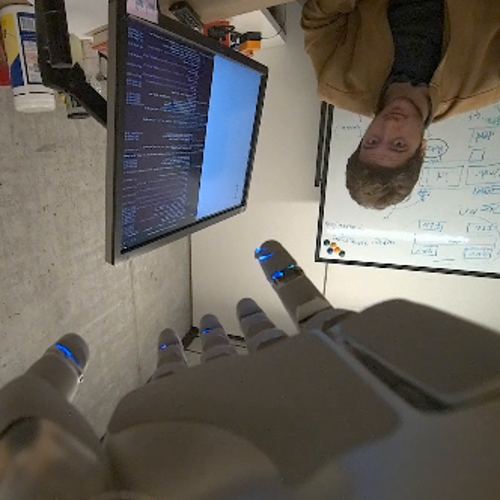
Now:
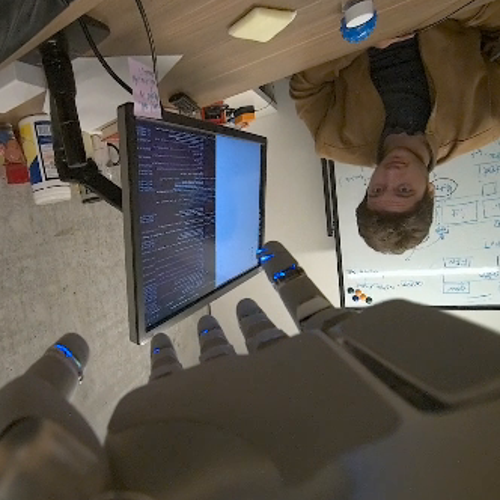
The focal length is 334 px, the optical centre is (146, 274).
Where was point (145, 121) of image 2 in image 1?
[138, 22]
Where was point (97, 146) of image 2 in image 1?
[87, 54]
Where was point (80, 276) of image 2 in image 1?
[61, 197]
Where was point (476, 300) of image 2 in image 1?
[440, 263]
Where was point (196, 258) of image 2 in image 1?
[179, 187]
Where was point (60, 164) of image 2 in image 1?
[44, 67]
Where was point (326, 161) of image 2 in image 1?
[325, 105]
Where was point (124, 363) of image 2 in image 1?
[101, 289]
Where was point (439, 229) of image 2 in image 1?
[421, 191]
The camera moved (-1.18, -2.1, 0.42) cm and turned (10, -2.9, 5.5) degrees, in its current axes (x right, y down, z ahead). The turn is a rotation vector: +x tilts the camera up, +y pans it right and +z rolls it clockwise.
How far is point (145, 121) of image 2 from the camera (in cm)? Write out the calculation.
Same point in image 1: (138, 22)
Lens distortion: small, but non-square pixels can throw off triangulation
Estimated depth ≈ 55.6 cm
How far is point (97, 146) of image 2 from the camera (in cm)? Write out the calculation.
Same point in image 1: (87, 54)
Lens distortion: small, but non-square pixels can throw off triangulation
Estimated depth ≈ 122.4 cm
